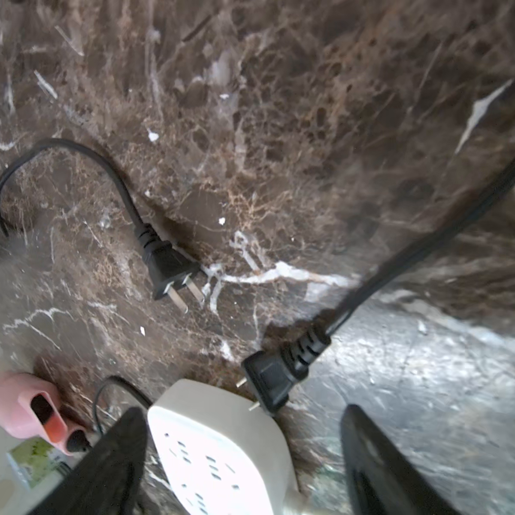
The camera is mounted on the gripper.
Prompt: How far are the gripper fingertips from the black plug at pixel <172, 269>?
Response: 0.082 m

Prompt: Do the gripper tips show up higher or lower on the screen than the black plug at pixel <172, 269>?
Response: lower

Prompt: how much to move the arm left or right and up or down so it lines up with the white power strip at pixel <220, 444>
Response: left by 0.013 m and down by 0.068 m

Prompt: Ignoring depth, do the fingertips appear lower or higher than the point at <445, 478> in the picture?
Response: higher

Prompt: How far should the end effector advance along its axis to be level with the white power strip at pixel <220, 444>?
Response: 0.035 m

